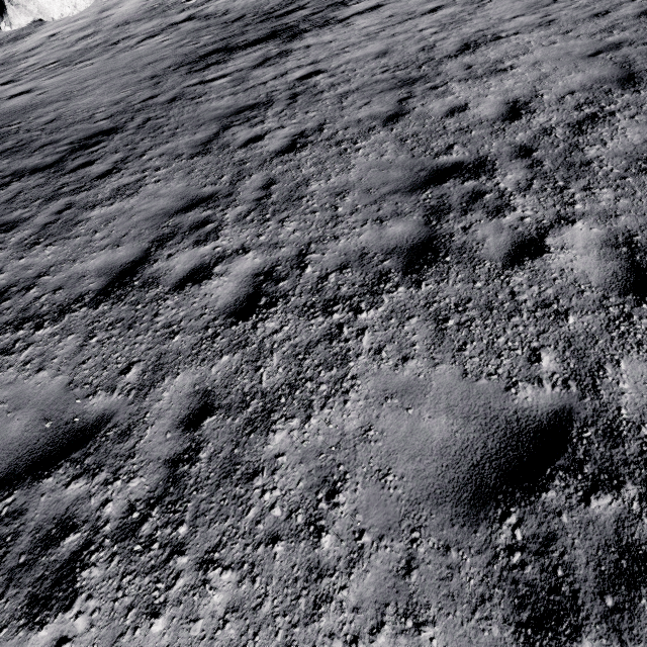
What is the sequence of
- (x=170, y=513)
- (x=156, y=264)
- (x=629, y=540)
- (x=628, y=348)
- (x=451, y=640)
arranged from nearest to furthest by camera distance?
(x=451, y=640), (x=629, y=540), (x=170, y=513), (x=628, y=348), (x=156, y=264)

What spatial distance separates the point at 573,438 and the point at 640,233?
2747 millimetres

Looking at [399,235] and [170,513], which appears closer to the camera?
[170,513]

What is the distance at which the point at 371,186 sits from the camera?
16.7 ft

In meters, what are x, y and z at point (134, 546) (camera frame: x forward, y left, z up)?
(2.48, 1.45, -1.71)

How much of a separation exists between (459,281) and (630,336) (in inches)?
60.5

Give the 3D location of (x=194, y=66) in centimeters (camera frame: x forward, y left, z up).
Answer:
(1131, 451, 900)

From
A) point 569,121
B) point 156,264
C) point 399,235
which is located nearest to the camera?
point 399,235

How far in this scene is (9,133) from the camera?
396 inches

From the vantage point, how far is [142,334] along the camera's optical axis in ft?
12.6

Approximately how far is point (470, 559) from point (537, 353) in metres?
1.80

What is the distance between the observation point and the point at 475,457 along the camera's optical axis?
2500 millimetres

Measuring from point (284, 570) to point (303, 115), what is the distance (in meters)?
8.15

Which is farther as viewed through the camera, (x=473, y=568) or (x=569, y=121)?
(x=569, y=121)

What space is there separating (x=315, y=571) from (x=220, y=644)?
0.72 metres

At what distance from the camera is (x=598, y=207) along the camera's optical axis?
3.97m

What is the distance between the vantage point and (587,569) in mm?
2021

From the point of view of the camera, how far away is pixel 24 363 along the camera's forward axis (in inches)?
151

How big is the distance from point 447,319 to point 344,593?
245 cm

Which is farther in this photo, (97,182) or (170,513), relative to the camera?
(97,182)

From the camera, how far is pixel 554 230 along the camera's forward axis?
3846 millimetres

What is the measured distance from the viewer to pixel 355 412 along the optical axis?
287 centimetres

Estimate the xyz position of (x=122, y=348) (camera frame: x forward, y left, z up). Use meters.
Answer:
(3.76, 2.33, -0.29)
